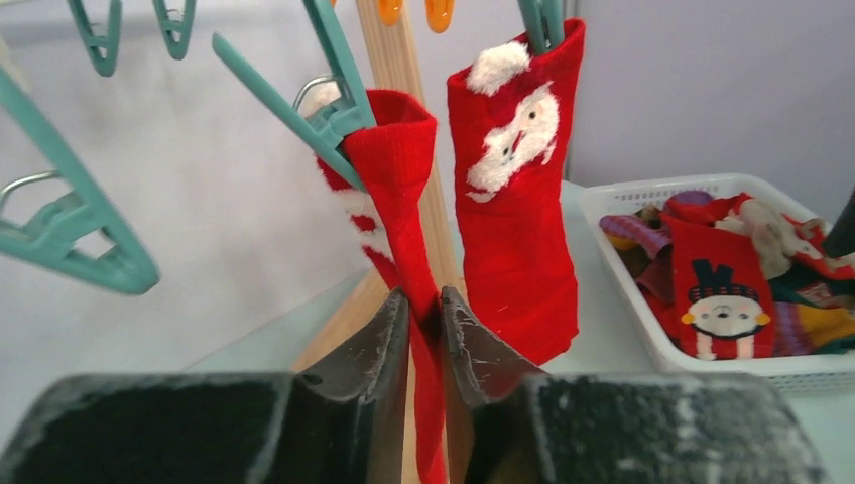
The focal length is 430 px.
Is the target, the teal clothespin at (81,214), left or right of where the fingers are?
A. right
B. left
B
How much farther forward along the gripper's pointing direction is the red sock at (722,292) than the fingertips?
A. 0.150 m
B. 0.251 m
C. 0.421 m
A
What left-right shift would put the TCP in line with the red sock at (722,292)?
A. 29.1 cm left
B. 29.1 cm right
B
